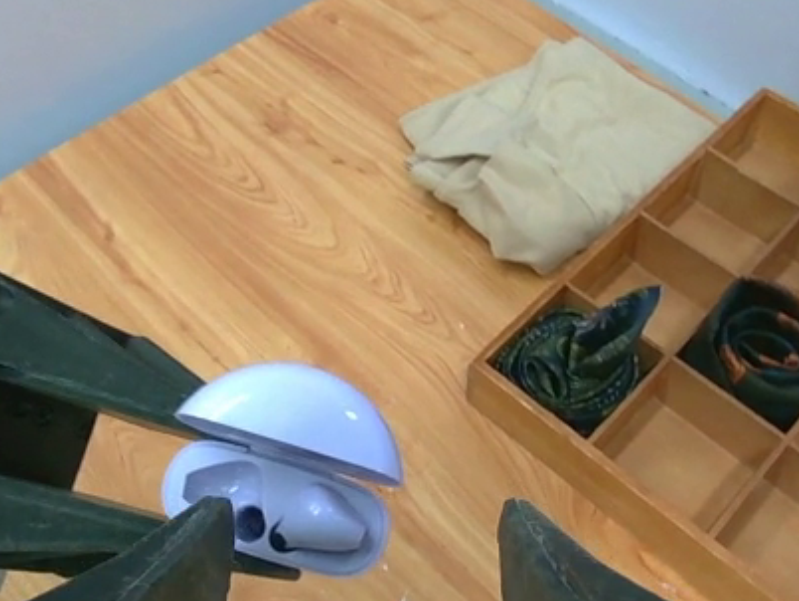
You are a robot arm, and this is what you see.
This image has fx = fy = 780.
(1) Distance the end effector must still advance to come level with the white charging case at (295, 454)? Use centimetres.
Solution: Close to 1.4 centimetres.
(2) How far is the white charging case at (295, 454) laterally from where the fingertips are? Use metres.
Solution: Just about 0.014 metres to the left.
